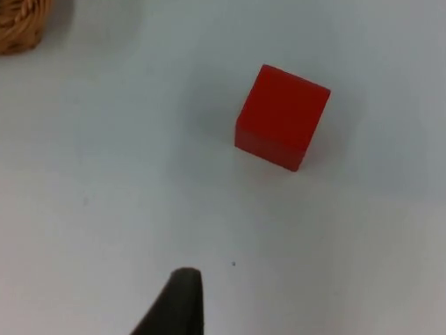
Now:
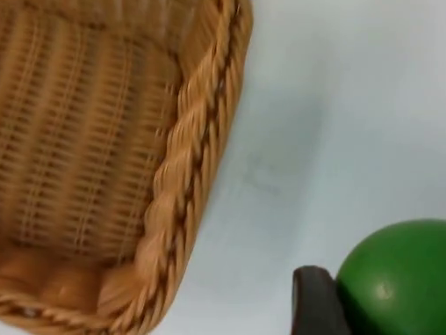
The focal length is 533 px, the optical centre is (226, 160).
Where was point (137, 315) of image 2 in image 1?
[30, 6]
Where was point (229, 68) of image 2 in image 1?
out of view
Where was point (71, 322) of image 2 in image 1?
out of view
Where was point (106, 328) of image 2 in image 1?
[13, 20]
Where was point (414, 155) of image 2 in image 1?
out of view
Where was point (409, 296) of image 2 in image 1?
out of view
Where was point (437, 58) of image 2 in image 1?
out of view
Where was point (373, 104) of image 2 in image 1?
out of view
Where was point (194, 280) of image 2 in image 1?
[81, 40]
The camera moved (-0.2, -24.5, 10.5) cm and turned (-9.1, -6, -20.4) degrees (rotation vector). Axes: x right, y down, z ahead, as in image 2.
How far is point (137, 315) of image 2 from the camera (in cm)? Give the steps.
Match in image 1: (30, 6)
Lens distortion: small
Without the rotation = (30, 6) rotated by (9.1, 6, 20.4) degrees = (162, -137)
Disparity in y = -137 − 315 = -452 px
Pixels from centre = -137 − 160 = -297 px
Depth = (focal length × move down − pixels from centre × move ahead) ÷ disparity = (533 × (-24.5) − (-297) × 10.5) ÷ (-452) = (-13058.5 − (-3118.5)) ÷ (-452) = -9940 ÷ (-452) = 22.0 cm
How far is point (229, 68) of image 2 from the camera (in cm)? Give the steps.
Match in image 1: out of view, so can't triangulate
Estimated depth ≈ 24.6 cm
